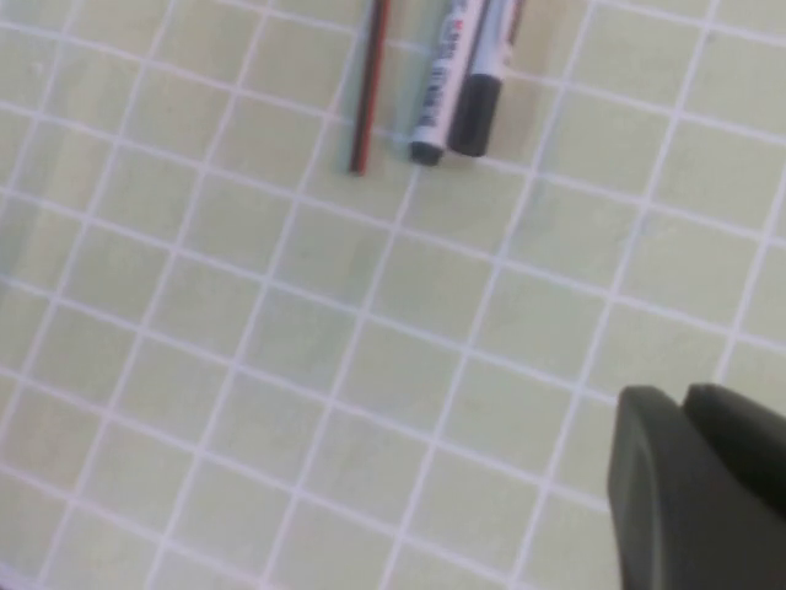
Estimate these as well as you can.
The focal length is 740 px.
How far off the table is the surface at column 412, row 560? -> Its height is 0.0 cm.
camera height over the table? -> It's 31.3 cm up.
